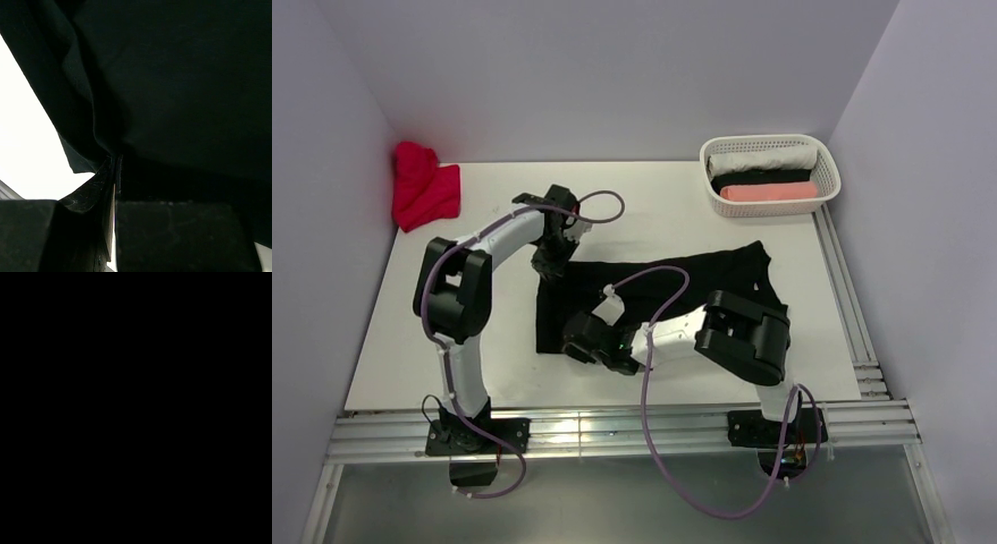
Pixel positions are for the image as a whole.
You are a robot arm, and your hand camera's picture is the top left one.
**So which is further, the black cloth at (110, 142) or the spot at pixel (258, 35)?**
black cloth at (110, 142)

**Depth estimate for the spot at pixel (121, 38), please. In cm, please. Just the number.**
11.3

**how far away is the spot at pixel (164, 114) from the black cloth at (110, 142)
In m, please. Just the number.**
0.044

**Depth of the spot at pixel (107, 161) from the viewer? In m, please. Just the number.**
0.134

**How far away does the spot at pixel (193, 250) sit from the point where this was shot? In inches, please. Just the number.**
1.2

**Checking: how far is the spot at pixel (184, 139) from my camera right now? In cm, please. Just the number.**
10.7

